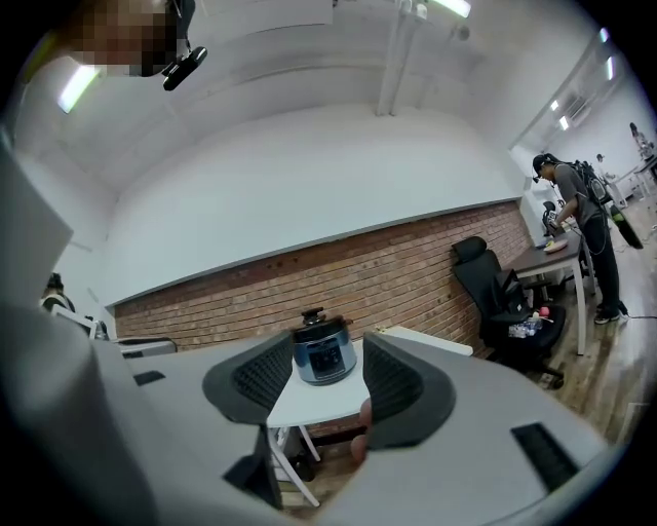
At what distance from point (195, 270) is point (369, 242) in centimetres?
124.7

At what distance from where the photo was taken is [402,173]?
112.1 cm

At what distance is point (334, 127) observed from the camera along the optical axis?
4.190 feet

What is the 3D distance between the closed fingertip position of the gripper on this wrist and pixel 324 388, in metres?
0.539

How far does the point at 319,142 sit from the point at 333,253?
1.021 metres

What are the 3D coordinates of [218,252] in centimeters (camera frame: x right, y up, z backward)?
(-74.6, 4.4, -92.0)

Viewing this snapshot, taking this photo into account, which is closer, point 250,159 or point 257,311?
point 257,311

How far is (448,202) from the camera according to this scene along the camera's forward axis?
41.74 inches

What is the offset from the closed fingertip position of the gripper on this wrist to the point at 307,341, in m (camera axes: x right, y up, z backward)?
(-0.067, -0.234, -0.393)

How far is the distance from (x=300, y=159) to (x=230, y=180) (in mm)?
604

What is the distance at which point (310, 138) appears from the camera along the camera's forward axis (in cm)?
122.4

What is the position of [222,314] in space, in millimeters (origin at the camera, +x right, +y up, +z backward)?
(-762, -401, -951)

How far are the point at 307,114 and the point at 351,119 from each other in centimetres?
49.3

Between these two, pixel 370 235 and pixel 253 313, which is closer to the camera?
pixel 253 313

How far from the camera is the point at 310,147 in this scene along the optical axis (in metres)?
1.185

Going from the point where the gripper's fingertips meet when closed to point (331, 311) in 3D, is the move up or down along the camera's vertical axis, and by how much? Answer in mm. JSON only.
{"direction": "down", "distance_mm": 287}

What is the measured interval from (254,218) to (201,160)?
43.35 inches

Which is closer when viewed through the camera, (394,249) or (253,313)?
(253,313)

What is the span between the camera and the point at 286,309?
970 mm

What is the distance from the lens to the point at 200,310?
0.953 metres

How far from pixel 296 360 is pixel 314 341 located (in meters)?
0.121

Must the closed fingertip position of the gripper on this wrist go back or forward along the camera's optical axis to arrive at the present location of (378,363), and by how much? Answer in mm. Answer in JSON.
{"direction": "back", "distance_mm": 33}

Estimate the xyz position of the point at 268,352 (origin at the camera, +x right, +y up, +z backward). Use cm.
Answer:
(-3.2, -4.9, -7.1)

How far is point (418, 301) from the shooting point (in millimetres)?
984

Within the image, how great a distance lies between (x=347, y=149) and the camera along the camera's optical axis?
117.9cm
